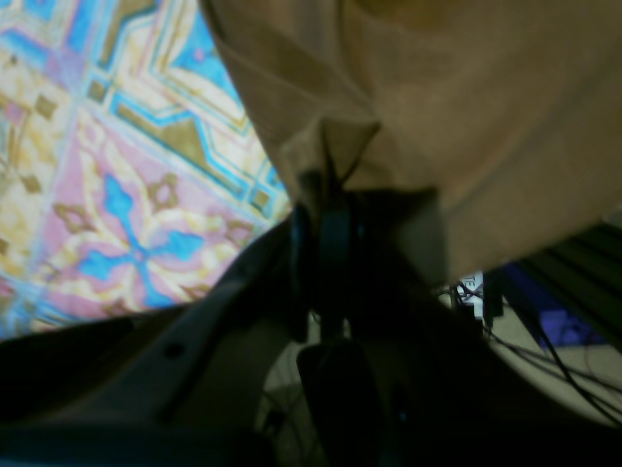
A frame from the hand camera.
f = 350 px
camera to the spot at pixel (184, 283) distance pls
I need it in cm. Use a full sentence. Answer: The camera is separated from the spot at pixel (184, 283) by 15 cm.
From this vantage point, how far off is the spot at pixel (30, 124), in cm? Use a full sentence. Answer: The depth of the spot at pixel (30, 124) is 15 cm.
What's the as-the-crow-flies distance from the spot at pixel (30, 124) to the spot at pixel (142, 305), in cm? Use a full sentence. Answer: Taking depth into account, the spot at pixel (30, 124) and the spot at pixel (142, 305) are 9 cm apart.
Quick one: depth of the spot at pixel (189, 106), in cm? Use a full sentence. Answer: The spot at pixel (189, 106) has a depth from the camera of 13 cm.
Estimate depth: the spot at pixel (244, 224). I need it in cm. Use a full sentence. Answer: The depth of the spot at pixel (244, 224) is 14 cm.
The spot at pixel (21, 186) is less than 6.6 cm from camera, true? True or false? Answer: False.
